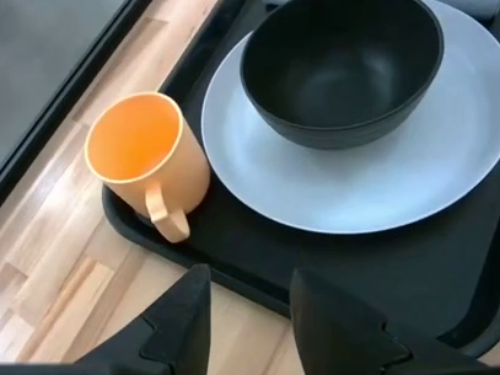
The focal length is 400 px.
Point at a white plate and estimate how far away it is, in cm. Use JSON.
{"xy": [363, 189], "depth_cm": 33.0}
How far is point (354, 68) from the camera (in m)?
0.369
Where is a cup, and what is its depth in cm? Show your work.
Position in the image: (146, 151)
Edge pixels: (106, 109), (199, 202)
Size in the image = sqrt((199 - 106)**2 + (202 - 109)**2) = 132 px
Physical size ~ 11.2 cm
Depth = focal length * physical size / size in the image = 400 * 11.2 / 132 = 33.9 cm
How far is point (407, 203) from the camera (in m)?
0.312
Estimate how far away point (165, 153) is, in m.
0.378
